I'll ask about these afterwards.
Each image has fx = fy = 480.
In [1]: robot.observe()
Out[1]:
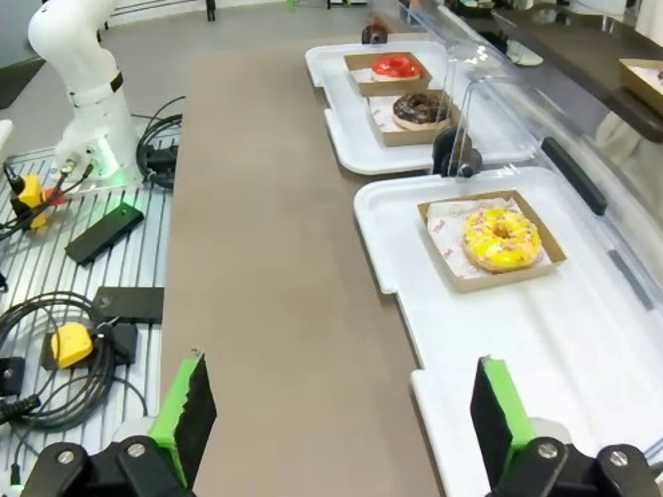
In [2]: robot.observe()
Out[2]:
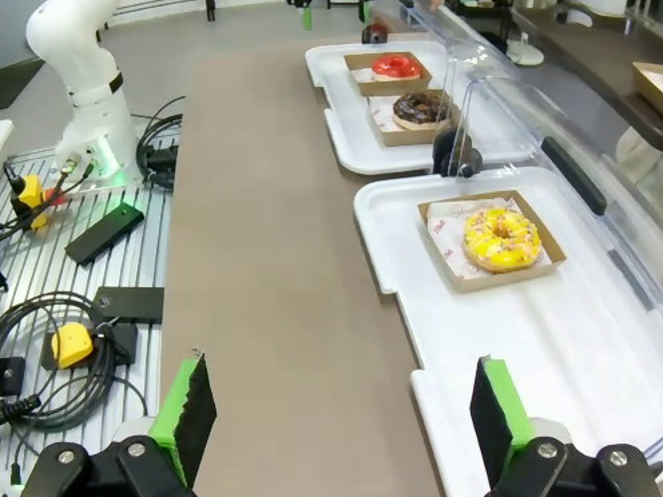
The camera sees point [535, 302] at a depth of 51 cm.
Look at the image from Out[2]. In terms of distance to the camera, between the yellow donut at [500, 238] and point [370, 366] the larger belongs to the yellow donut at [500, 238].
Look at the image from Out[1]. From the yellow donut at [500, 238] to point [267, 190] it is 32 cm.
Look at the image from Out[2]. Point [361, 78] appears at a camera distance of 88 cm.
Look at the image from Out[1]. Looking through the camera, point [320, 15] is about 348 cm away.
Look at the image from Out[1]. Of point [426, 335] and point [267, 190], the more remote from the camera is point [267, 190].
